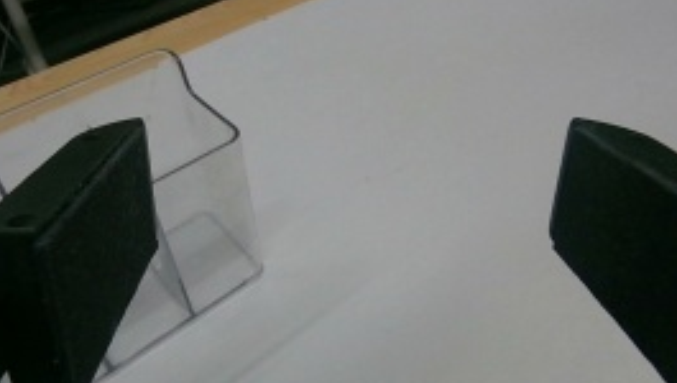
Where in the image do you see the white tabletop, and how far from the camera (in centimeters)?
(489, 62), 41.2 centimeters

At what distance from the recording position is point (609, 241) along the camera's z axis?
0.094 meters

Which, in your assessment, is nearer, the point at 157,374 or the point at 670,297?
the point at 670,297

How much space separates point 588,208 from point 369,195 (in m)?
0.222

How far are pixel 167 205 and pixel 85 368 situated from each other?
135mm

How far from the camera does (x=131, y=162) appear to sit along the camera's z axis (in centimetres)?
9.3

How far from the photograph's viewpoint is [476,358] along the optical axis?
0.243 metres

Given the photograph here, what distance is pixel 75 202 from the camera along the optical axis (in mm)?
75

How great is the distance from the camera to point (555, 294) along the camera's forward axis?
0.264 metres

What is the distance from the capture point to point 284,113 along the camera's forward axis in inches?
14.90

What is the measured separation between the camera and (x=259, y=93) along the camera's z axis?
396 mm

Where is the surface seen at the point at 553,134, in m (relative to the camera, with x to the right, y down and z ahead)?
(0.133, -0.036, 0.349)

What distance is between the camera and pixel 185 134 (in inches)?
10.33

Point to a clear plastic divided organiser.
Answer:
[195,177]

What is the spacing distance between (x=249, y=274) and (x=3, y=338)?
0.671 feet

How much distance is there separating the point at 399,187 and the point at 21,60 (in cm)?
177.8

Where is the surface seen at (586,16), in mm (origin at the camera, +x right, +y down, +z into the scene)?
(200, -142, 452)

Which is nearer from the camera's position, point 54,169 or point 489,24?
point 54,169

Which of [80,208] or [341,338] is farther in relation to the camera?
[341,338]
